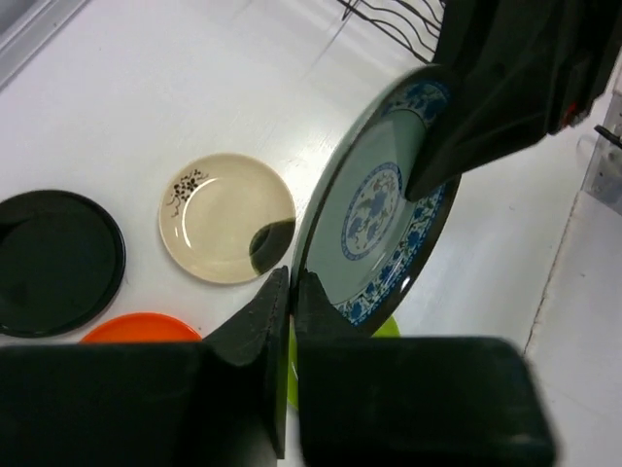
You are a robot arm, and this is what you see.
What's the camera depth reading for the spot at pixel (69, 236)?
15.5 inches
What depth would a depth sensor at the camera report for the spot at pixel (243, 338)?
3.3 inches
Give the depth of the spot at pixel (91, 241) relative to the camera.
15.6 inches
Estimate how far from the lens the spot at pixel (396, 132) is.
6.5 inches
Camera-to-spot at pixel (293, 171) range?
18.5 inches
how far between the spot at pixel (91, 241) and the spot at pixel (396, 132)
14.2 inches
